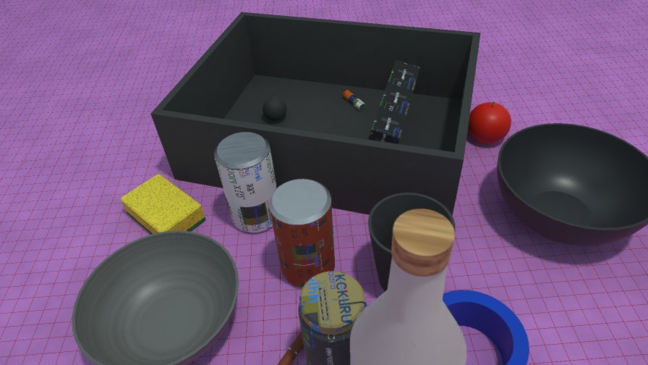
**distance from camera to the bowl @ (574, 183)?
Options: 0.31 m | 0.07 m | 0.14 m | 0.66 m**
0.66 m

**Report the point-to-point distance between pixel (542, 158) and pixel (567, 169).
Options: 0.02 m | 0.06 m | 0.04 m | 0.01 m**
0.04 m

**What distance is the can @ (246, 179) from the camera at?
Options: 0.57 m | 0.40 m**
0.57 m

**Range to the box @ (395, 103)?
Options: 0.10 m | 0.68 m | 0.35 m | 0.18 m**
0.68 m

